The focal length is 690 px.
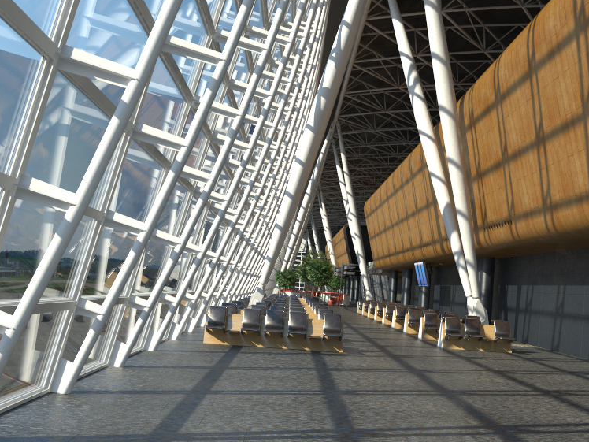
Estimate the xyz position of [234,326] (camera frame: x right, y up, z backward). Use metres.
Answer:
(-1.41, -2.48, -16.12)

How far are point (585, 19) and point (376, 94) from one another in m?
43.9

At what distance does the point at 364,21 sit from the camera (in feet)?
115

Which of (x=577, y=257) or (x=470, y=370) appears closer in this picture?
(x=470, y=370)

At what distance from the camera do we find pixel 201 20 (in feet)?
34.7

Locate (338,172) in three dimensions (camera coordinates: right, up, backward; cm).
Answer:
(380, 408, -6059)

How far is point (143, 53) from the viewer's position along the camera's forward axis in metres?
5.72

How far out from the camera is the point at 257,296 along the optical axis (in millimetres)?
23901

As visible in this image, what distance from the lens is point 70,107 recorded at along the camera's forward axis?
6.52m

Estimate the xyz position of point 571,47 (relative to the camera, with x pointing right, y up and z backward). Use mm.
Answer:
(5638, 3504, -14832)

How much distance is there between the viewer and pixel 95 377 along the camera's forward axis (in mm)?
9527

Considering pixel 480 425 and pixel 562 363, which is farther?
pixel 562 363

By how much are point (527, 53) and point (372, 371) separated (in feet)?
29.8

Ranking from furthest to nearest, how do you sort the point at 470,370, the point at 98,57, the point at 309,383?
the point at 470,370 → the point at 309,383 → the point at 98,57

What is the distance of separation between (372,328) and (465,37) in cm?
2264

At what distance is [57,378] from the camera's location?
8168 millimetres

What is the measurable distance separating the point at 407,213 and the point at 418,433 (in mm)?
28988

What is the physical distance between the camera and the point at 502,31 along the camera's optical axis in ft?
146

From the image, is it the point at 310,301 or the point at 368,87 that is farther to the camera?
the point at 368,87

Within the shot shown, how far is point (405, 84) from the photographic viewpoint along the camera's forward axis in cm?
5513

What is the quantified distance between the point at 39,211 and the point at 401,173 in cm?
3032

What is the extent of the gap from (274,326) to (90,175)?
35.6ft

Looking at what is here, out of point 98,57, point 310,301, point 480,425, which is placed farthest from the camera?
point 310,301
